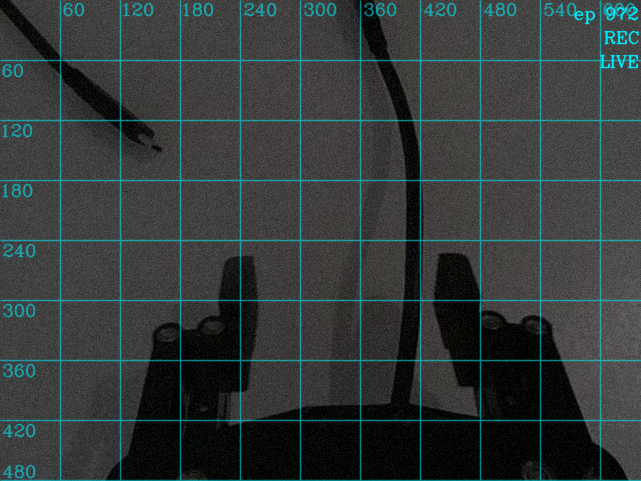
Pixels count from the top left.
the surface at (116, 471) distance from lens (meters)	0.107
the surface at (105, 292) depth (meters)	0.183
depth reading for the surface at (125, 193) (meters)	0.194
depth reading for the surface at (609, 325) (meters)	0.195
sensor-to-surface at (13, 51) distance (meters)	0.212
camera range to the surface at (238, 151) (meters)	0.202
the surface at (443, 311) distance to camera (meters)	0.160
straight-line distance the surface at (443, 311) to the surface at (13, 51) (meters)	0.176
